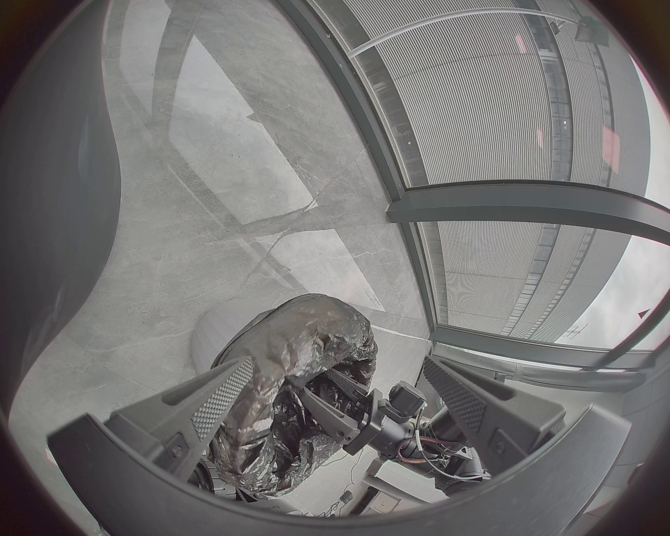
Find the depth of the surface at (461, 329). Use cm.
The range from the camera to the surface at (461, 329) is 149.9 cm.

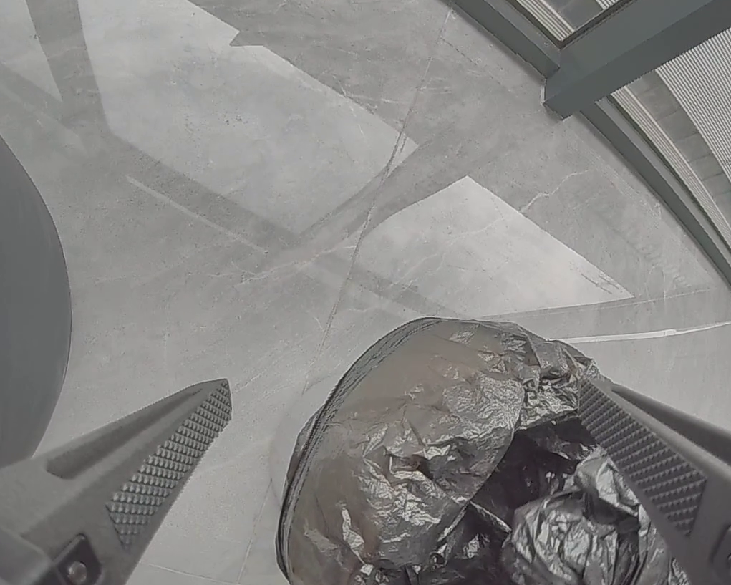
Find the depth of the surface at (528, 225). Use cm.
The range from the camera to the surface at (528, 225) is 56.0 cm.

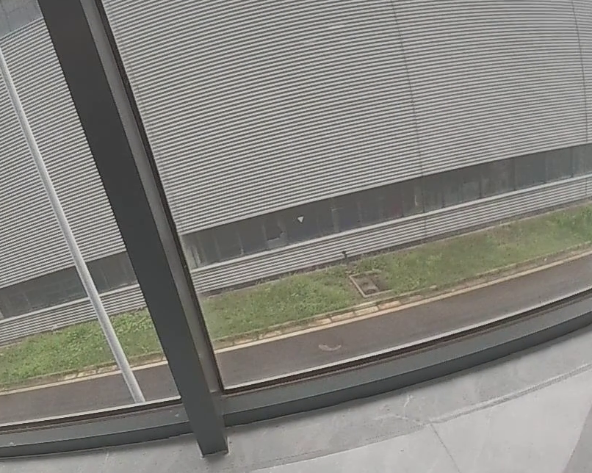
Find the depth of the surface at (19, 390). Use cm.
The range from the camera to the surface at (19, 390) is 79.6 cm.

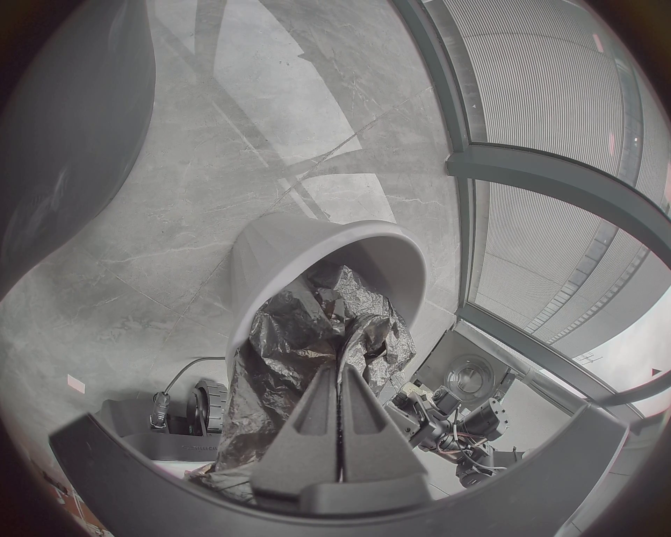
Find the depth of the surface at (242, 208). Use cm.
The range from the camera to the surface at (242, 208) is 27.5 cm.

